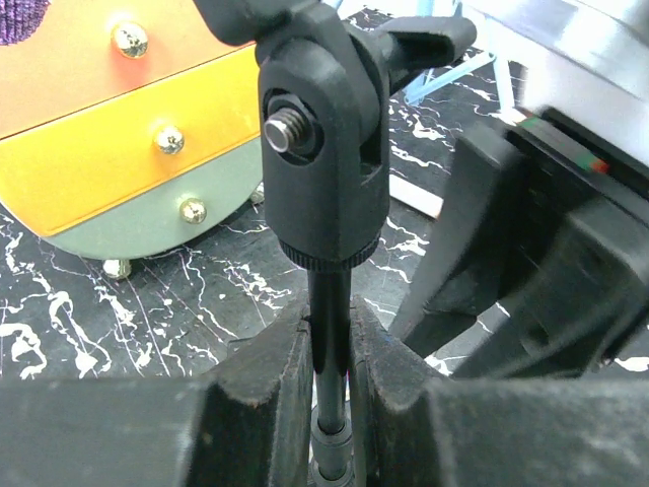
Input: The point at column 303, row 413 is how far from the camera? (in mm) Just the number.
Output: 95
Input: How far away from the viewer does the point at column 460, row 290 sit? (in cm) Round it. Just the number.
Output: 17
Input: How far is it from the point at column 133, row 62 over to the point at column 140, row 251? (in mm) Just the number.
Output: 162
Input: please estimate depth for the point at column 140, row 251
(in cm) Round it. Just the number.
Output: 39
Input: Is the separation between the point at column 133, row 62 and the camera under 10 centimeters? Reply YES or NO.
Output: NO
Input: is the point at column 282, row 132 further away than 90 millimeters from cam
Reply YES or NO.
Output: NO
